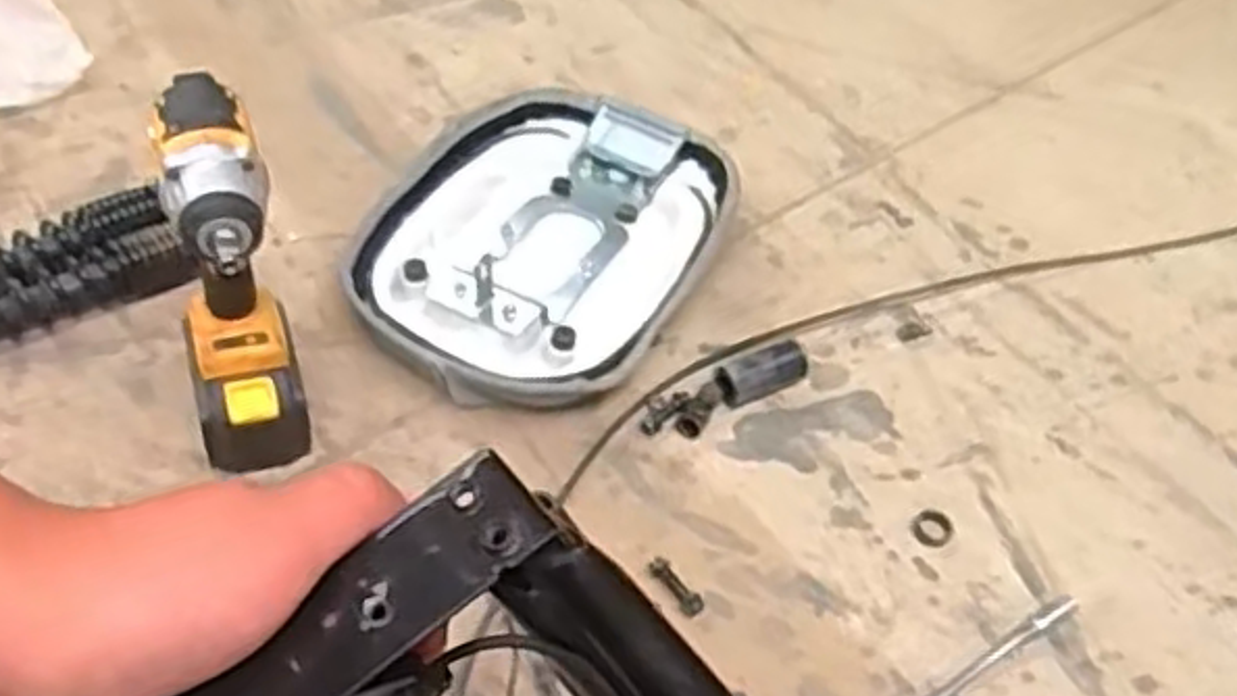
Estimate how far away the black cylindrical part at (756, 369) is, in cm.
95.9
